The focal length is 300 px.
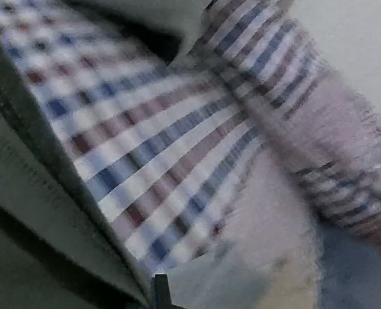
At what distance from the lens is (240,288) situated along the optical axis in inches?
11.63

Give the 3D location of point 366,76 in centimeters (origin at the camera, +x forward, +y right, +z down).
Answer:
(101.4, 69.1, -32.9)

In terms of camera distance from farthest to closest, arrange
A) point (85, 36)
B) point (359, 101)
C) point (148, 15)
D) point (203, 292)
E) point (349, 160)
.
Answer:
1. point (359, 101)
2. point (349, 160)
3. point (148, 15)
4. point (85, 36)
5. point (203, 292)

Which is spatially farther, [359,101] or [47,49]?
[359,101]

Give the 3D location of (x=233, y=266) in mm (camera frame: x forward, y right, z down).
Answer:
(310, 49, 119)

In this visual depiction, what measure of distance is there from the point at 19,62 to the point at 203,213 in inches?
12.00

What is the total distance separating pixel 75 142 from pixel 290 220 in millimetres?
536

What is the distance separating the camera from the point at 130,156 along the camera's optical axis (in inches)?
14.13

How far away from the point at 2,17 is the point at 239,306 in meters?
0.463

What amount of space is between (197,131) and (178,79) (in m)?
0.121

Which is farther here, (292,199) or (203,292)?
(292,199)

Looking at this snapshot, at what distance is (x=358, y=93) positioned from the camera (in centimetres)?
104.7

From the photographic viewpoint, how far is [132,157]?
1.185ft

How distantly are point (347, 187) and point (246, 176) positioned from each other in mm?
342

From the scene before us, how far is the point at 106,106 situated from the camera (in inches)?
14.56

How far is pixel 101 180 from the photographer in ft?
1.010

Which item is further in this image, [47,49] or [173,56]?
[173,56]

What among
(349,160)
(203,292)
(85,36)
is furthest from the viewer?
(349,160)

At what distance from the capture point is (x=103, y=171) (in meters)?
0.314

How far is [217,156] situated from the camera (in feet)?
1.709

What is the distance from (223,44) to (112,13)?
0.279 meters

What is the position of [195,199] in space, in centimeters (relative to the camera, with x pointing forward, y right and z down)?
(40.8, 0.8, 6.1)

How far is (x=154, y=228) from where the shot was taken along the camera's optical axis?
0.331m
